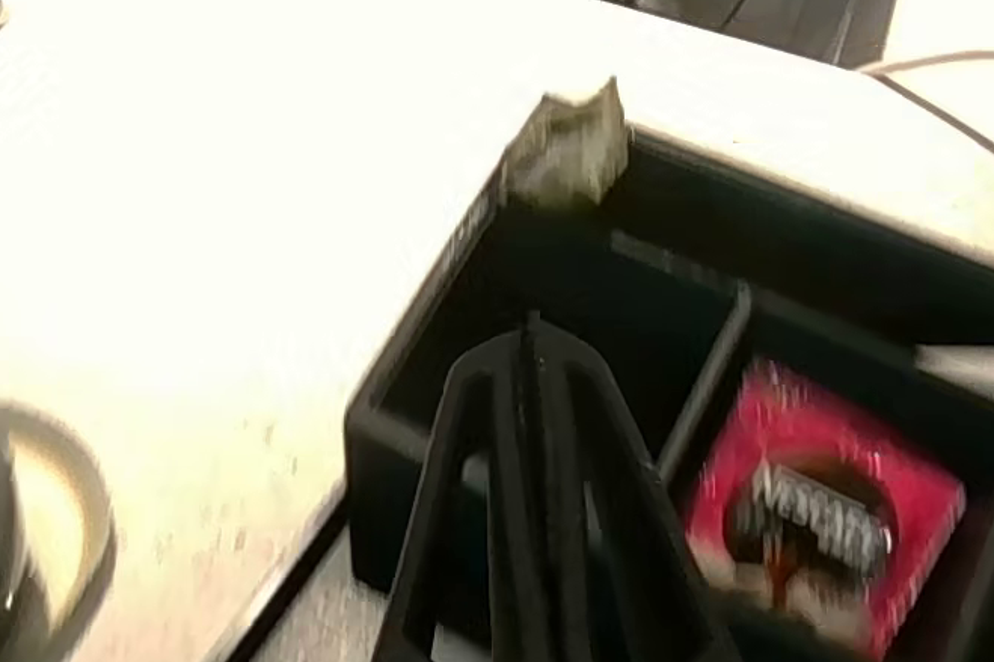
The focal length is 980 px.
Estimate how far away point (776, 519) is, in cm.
24.6
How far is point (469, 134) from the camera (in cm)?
42.5
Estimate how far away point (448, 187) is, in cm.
40.5
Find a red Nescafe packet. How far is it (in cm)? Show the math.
Location: (822, 514)
Edges: (708, 456), (930, 568)
Apparent size = √((930 − 708)² + (568 − 456)²) = 249 px
Physical size ≈ 5.9 cm
Depth = focal length × physical size ÷ apparent size = 980 × 5.9 ÷ 249 = 23.2 cm
